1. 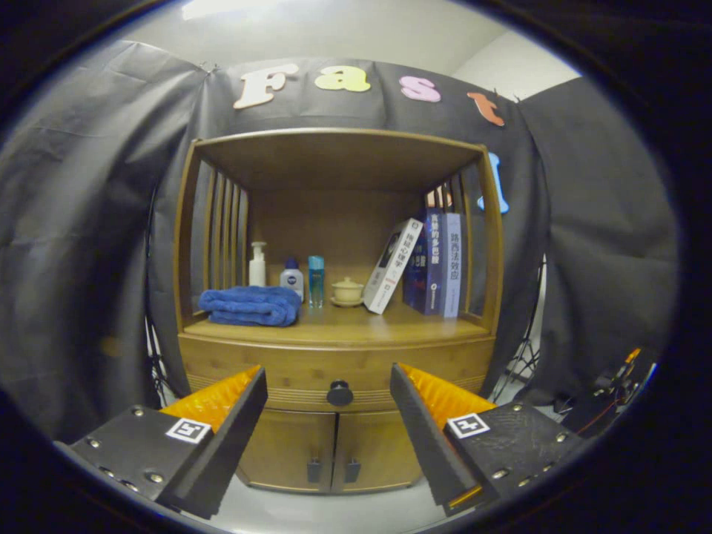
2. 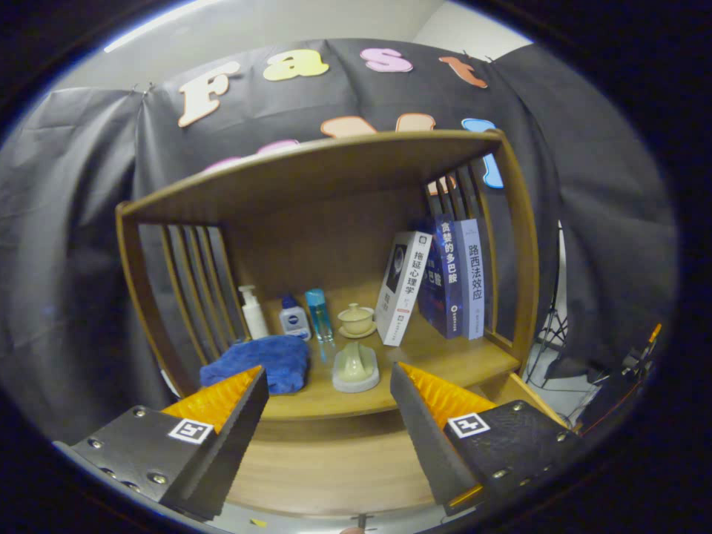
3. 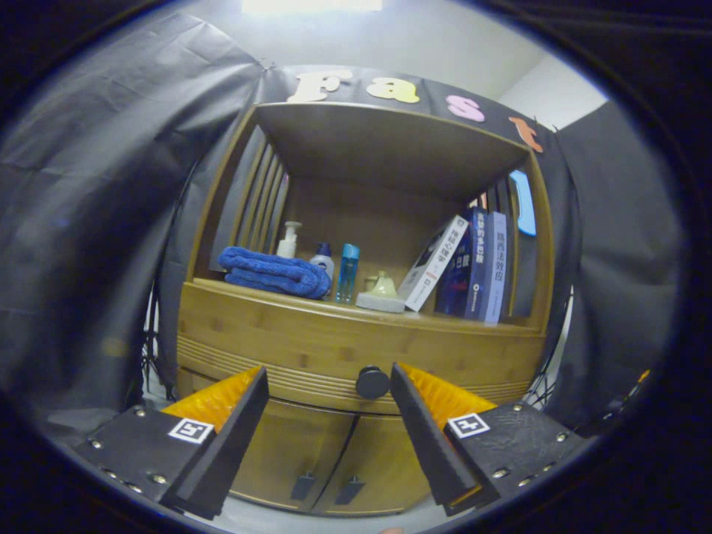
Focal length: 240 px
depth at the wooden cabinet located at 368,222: 0.684 metres
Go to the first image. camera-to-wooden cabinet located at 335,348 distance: 0.344 metres
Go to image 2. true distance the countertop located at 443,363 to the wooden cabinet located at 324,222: 0.448 metres
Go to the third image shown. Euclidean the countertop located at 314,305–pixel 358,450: 0.257 metres
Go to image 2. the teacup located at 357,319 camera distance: 0.506 metres
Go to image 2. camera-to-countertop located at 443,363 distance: 0.367 metres
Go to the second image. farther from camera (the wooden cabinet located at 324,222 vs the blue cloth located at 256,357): The wooden cabinet
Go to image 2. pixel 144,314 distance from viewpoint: 0.236 metres
